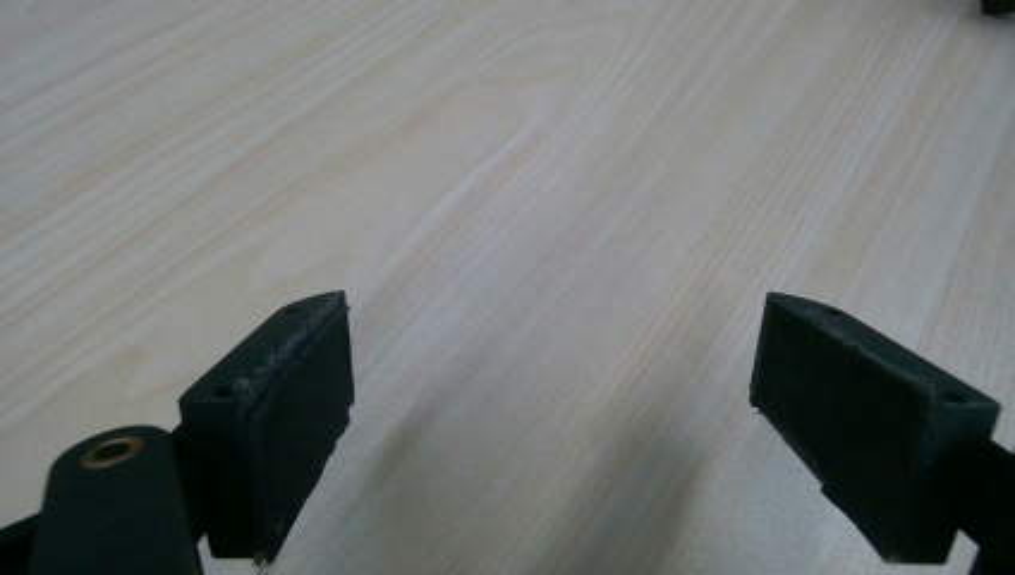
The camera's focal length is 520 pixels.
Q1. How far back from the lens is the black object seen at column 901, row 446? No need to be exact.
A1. I'd say 8 cm.

